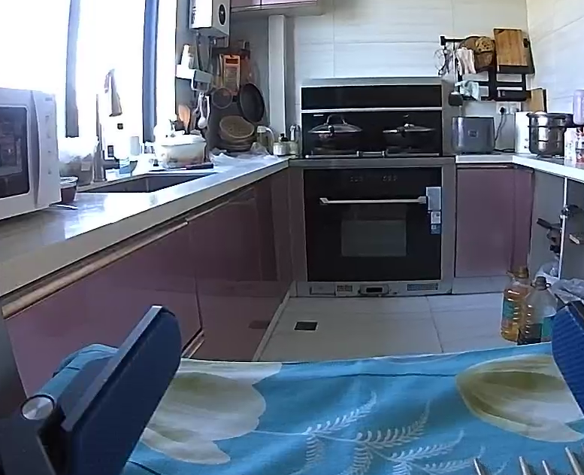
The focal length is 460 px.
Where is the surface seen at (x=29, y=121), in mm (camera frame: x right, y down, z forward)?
(-537, -209, 802)

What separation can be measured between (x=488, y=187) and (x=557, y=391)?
224.4 centimetres

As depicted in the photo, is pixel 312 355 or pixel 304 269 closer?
pixel 312 355

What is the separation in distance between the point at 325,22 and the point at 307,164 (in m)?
1.09

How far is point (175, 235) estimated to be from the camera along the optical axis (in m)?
1.13

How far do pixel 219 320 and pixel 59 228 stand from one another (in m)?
0.79

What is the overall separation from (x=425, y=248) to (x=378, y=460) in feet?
7.60

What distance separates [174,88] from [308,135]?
2.805 ft

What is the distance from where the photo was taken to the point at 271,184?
2339mm

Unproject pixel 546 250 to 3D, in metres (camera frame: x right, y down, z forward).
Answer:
(1.181, 0.086, 1.939)

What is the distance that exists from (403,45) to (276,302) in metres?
1.83

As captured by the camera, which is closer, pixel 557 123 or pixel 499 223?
pixel 557 123

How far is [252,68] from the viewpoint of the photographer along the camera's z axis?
9.733 feet

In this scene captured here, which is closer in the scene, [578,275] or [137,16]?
[578,275]

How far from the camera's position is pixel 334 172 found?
2501 mm

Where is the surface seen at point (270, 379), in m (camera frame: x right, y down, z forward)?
(-0.021, 0.122, 0.389)

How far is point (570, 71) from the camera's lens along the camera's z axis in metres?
2.06

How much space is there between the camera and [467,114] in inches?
109.73

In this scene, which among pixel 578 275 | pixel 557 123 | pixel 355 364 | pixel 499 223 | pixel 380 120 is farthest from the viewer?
pixel 380 120

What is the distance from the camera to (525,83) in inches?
105.08

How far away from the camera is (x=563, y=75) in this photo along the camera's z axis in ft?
7.06

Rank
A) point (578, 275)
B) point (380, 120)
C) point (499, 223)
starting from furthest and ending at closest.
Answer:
point (380, 120), point (499, 223), point (578, 275)

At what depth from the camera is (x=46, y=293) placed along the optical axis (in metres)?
0.62
